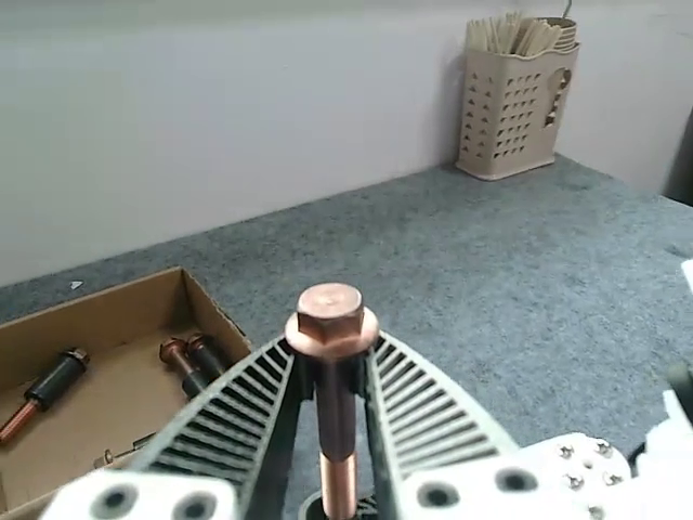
> Estimate the distance that separates the spot at pixel 41,138 and the spot at pixel 184,371.
A) 82.0 cm
B) 23.1 cm
C) 12.3 cm
D) 43.6 cm
B
> What's the camera depth reading for the spot at pixel 64,371?
A) 33.5 cm
B) 18.4 cm
C) 110.5 cm
D) 60.8 cm
A
> Is it the spot at pixel 224,277 or the spot at pixel 420,122 that's farther from the camera?
A) the spot at pixel 224,277
B) the spot at pixel 420,122
B
> Give me the depth of the spot at pixel 389,480.
A) 8.1 cm
B) 5.6 cm
A
> am i right that the spot at pixel 476,330 is further from camera than the spot at pixel 184,371
A) No
B) Yes
B
